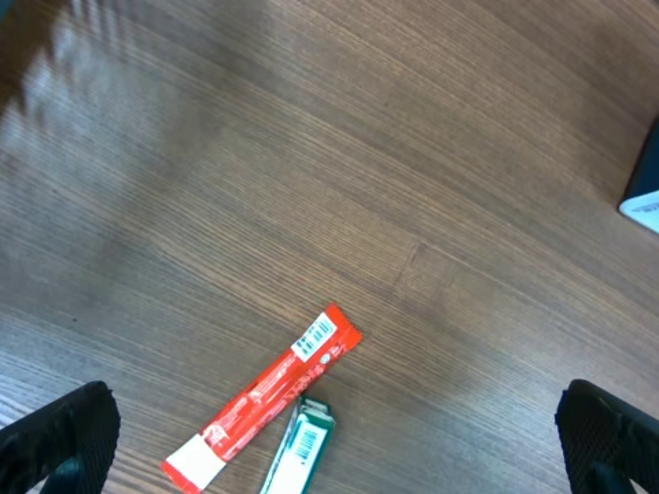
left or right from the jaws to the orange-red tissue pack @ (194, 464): left
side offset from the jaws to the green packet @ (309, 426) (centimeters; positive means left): +1.9
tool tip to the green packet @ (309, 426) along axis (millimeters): 132
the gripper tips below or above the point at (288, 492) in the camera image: above
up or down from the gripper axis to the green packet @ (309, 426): down
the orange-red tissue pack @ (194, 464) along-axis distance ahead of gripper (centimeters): 13.2
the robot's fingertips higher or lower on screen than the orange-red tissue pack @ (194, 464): higher
